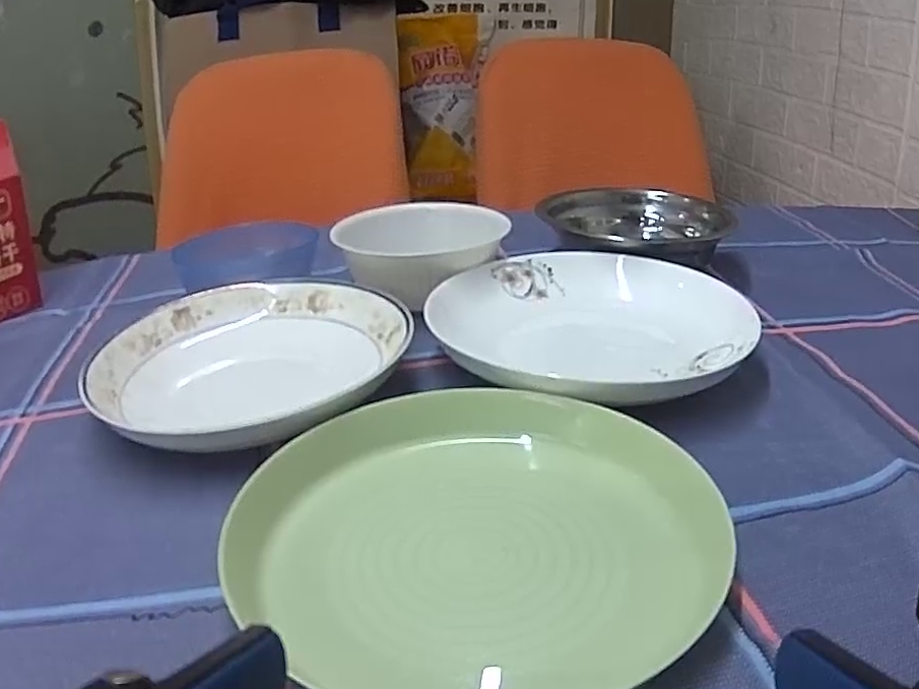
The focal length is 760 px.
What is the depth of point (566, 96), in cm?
102.4
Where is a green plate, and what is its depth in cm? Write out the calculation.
Location: (455, 562)
Endpoints: (218, 562), (733, 562)
Span in the image = 733 - 218 = 515 px
True span ~ 17.2 cm
Depth = focal length * true span / span in the image = 760 * 17.2 / 515 = 25.4 cm
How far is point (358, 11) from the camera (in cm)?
110.6
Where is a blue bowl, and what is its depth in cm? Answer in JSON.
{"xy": [274, 259], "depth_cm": 42.8}
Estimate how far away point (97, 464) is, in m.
0.309
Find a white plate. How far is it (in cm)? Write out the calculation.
Location: (602, 327)
Endpoints: (426, 302), (754, 349)
Span in the image = sqrt((754 - 426)**2 + (349 - 302)**2) = 331 px
True span ~ 17.3 cm
Depth = focal length * true span / span in the image = 760 * 17.3 / 331 = 39.7 cm
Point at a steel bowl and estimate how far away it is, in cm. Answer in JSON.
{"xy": [653, 217], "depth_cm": 53.9}
